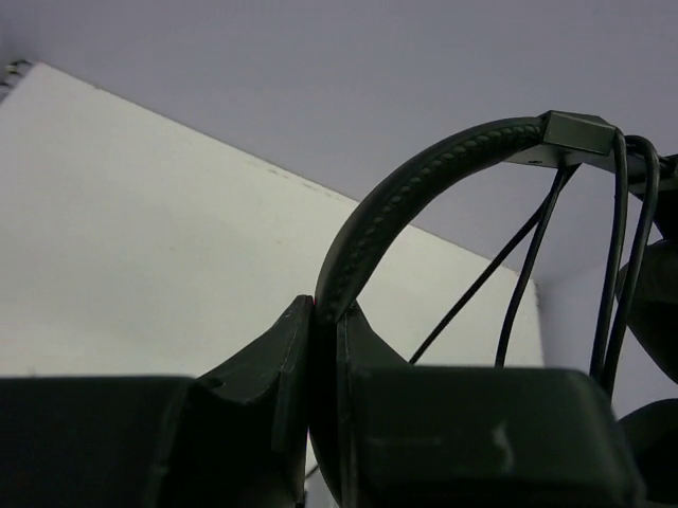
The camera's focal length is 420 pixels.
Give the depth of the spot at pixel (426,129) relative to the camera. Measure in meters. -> Looks like 0.69 m.
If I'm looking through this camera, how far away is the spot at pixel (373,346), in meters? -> Looks like 0.10 m.
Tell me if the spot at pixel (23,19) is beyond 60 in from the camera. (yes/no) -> No
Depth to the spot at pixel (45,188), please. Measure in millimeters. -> Roughly 593 mm.
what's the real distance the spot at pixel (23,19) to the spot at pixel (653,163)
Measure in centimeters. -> Best guess: 83 cm.
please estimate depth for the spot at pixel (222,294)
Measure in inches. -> It's roughly 26 in from the lens.
